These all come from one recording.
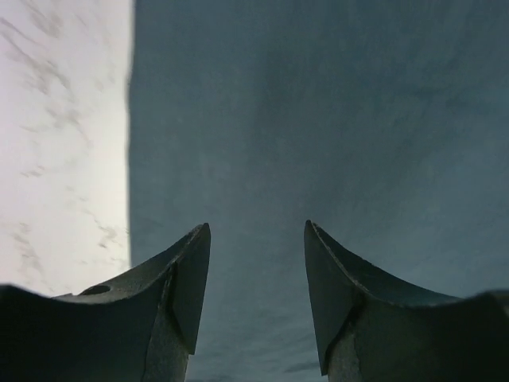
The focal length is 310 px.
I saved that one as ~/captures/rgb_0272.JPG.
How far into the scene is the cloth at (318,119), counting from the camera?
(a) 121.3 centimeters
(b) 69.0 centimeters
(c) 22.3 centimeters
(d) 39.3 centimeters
c
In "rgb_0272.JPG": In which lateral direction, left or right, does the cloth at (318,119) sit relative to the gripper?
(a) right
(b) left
a
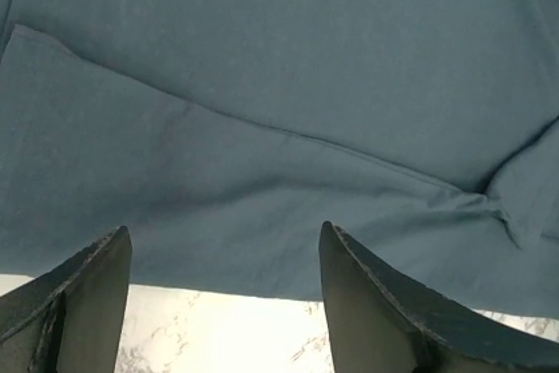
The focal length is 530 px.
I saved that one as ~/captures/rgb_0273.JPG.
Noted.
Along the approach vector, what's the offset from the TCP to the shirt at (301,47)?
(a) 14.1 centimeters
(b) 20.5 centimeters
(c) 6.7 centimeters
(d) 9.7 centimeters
b
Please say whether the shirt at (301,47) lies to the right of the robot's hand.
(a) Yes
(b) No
a
